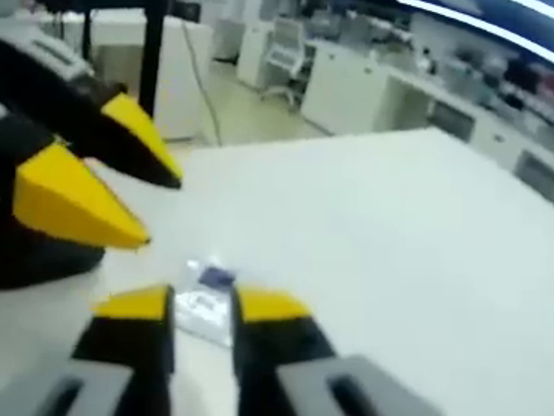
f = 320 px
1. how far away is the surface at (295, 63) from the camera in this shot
~2.89 m
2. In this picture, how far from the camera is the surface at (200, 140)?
~2.02 m
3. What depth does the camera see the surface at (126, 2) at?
~0.36 m
